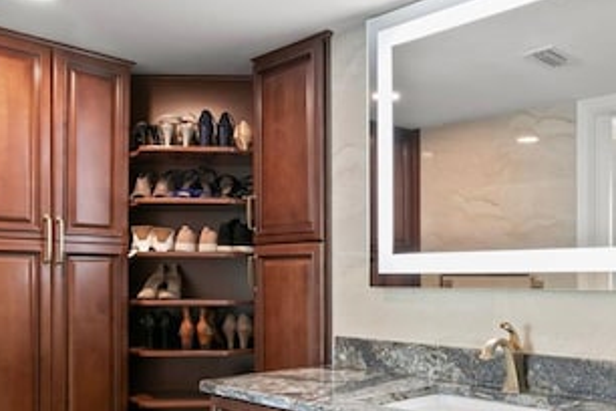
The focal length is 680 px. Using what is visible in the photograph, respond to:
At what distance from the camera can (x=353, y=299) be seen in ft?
8.66

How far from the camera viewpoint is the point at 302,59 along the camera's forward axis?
291 centimetres

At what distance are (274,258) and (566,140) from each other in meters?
1.44

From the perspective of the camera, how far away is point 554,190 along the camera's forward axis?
6.35 feet

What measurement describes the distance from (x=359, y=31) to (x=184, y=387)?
74.8 inches

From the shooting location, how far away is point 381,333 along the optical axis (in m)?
2.51

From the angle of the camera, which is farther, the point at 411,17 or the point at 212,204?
the point at 212,204

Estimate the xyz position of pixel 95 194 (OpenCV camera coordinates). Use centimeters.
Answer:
(-90, -4, 319)

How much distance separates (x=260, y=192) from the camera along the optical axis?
3.07 metres

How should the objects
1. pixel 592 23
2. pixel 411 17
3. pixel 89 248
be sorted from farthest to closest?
pixel 89 248 > pixel 411 17 > pixel 592 23

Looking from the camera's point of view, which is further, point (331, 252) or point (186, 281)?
point (186, 281)

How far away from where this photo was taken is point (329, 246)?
275 centimetres

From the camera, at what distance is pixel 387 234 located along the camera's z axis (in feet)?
8.09

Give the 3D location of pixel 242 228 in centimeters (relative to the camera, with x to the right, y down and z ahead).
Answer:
(-29, 12, 332)

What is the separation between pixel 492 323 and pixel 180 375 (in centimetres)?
185

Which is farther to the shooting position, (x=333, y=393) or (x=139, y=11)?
(x=139, y=11)

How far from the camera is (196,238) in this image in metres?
3.36

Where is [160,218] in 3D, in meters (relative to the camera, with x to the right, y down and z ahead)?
(-0.71, 0.07, 3.56)

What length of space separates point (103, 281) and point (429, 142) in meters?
1.65

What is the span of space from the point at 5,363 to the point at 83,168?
33.8 inches

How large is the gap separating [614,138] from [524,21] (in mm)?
489

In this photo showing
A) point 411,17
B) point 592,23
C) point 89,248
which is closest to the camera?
point 592,23

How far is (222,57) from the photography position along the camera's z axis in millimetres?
3209
